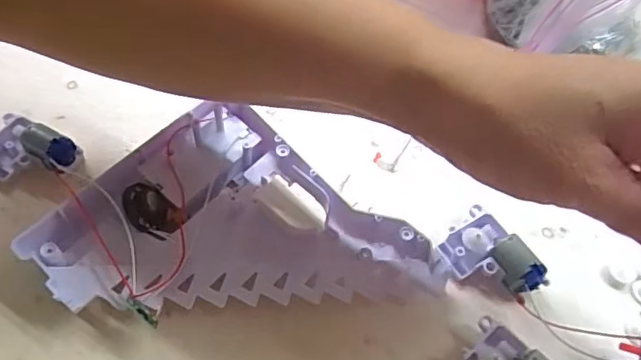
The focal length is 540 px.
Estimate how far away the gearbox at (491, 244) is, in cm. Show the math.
Edge pixels: (454, 230), (530, 291)
Actual size ≈ 4.9 cm
Apparent size = √((530 - 454)² + (291 - 230)²) = 97 px
Distance = focal length × actual size / apparent size = 540 × 4.9 / 97 = 27.3 cm
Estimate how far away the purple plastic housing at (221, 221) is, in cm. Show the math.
Edge pixels: (10, 248), (419, 232)
Actual size ≈ 20.9 cm
Apparent size = √((419 - 10)² + (248 - 232)²) = 409 px
Distance = focal length × actual size / apparent size = 540 × 20.9 / 409 = 27.6 cm
